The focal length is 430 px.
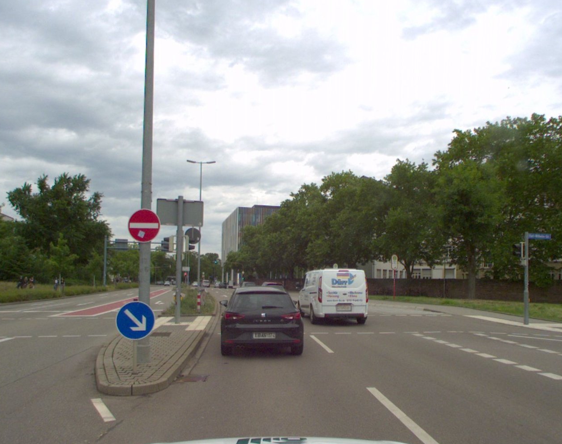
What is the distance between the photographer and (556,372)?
7253 millimetres

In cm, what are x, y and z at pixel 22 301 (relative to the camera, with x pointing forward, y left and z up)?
(3019, 1880, -571)

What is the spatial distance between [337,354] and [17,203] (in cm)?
7060

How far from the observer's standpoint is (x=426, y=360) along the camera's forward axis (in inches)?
331

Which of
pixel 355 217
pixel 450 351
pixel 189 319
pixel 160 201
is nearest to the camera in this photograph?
pixel 450 351

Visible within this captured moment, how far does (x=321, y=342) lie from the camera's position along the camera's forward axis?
35.8 ft

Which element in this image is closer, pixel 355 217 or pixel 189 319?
pixel 189 319

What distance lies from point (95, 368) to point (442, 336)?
913 centimetres

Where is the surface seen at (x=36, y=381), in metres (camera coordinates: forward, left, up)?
(6.55, 3.94, -2.53)

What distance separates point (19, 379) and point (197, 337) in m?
4.66

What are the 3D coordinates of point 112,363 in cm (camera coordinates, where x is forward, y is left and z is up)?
(743, 305, -252)

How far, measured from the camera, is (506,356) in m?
8.90

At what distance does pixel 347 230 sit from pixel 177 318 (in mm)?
42274

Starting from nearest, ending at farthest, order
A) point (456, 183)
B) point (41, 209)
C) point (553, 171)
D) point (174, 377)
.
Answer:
point (174, 377) < point (456, 183) < point (553, 171) < point (41, 209)

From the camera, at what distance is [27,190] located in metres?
67.4

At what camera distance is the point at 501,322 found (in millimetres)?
16601

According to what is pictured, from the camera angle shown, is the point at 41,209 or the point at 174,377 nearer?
the point at 174,377

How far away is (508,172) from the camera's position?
42.3 m

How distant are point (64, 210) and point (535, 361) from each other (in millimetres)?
68402

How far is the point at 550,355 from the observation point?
904 centimetres

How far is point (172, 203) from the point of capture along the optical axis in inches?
626

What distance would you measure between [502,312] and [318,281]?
11647 mm

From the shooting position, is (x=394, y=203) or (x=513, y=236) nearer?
(x=513, y=236)
